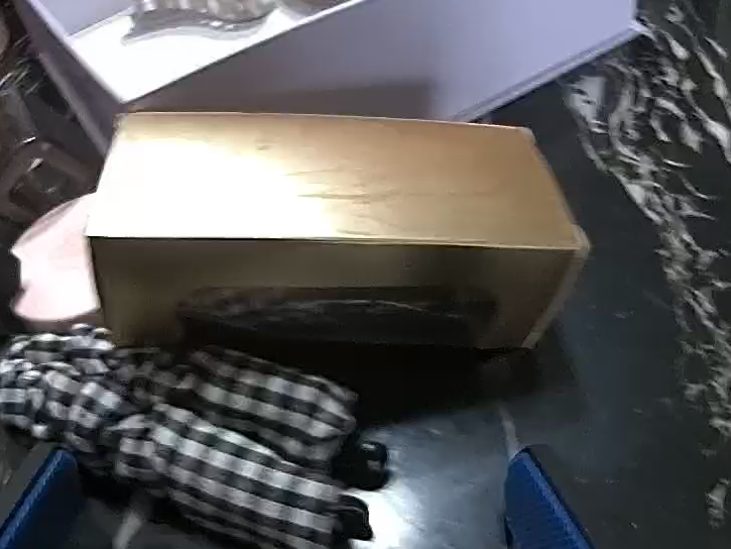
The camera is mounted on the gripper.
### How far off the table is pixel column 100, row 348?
It's 25 millimetres up.

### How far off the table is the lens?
It's 129 millimetres up.

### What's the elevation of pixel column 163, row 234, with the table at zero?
Its height is 55 millimetres.

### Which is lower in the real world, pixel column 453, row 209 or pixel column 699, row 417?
It's pixel column 699, row 417.

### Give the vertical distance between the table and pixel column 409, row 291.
Its height is 29 millimetres.

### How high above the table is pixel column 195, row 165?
Its height is 54 millimetres.

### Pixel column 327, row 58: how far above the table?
It's 46 millimetres up.

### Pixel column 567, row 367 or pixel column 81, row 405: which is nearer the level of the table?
Pixel column 567, row 367 is lower.

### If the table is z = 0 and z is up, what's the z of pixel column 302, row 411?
Its height is 19 millimetres.

